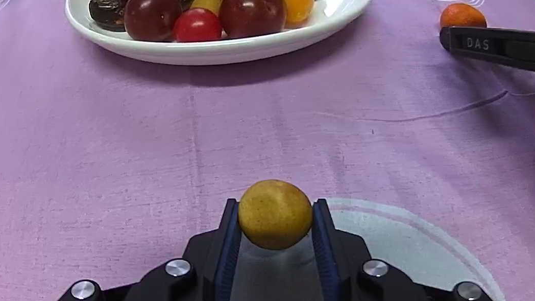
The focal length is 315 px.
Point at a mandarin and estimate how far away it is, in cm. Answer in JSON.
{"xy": [462, 16], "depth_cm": 22.1}
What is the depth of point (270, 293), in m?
0.117
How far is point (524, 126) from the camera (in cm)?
18.4
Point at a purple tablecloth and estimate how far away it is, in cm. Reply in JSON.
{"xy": [76, 154], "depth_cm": 14.7}
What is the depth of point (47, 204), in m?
0.127
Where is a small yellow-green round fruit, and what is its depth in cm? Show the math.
Position in the image: (275, 213)
Opposite edges: (238, 214), (312, 214)
Size in pixels = 312 - 238 = 74 px
Physical size ~ 2.6 cm
Distance = focal length * physical size / size in pixels = 315 * 2.6 / 74 = 11.1 cm
